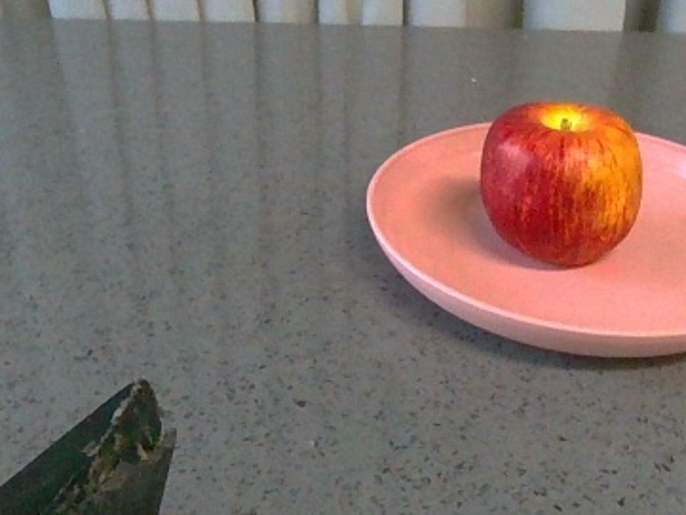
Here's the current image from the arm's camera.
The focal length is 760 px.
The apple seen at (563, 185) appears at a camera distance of 0.303 meters.
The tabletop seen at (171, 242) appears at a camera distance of 0.371 meters.
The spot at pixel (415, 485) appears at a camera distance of 0.239 meters.
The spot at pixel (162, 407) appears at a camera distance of 0.271 meters.
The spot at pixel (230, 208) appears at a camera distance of 0.401 meters.
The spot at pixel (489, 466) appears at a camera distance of 0.244 meters.
